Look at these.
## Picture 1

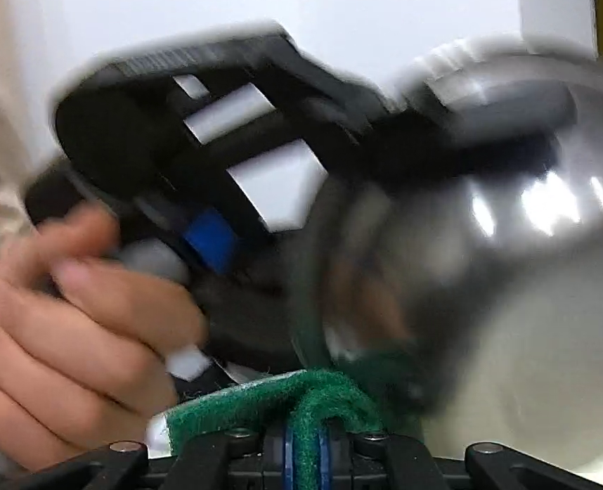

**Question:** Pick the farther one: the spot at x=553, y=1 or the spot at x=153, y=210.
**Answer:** the spot at x=553, y=1

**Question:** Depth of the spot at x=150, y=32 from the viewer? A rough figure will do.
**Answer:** ~79 centimeters

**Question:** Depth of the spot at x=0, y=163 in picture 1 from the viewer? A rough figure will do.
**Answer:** ~53 centimeters

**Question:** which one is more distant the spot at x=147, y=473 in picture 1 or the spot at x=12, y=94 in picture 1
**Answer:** the spot at x=12, y=94 in picture 1

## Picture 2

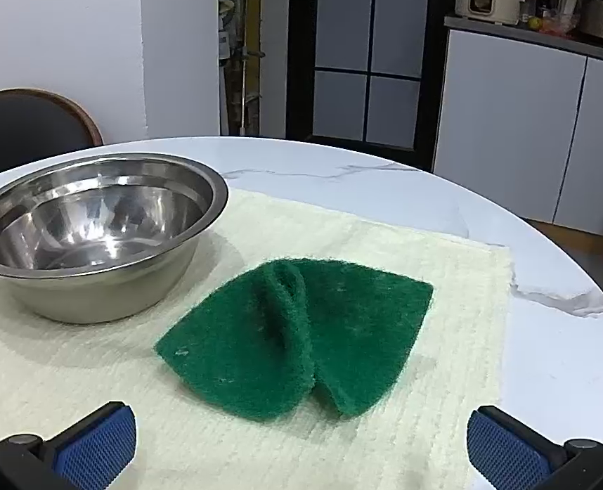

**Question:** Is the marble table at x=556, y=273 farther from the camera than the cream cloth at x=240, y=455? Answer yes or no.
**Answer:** yes

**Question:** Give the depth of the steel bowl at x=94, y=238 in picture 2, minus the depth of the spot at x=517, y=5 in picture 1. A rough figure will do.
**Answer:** -26 centimeters

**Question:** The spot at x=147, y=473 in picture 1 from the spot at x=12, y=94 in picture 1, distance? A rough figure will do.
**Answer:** ~59 centimeters

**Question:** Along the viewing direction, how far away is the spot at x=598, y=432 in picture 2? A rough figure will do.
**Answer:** ~20 centimeters

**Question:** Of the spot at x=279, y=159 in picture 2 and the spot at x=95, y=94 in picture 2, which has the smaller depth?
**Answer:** the spot at x=279, y=159 in picture 2

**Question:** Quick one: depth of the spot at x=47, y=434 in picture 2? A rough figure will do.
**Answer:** ~18 centimeters

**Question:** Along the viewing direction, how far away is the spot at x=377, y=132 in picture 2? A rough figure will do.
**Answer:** ~250 centimeters

